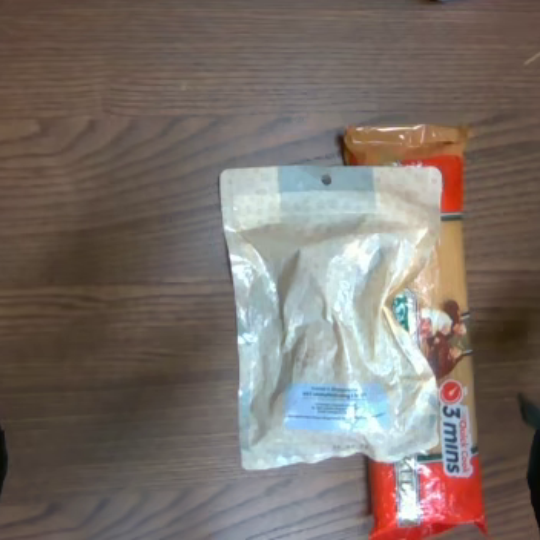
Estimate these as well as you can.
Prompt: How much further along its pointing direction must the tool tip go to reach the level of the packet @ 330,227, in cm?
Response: 27.7 centimetres

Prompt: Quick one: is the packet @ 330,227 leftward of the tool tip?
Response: No

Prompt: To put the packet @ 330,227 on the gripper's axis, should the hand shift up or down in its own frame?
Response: Down

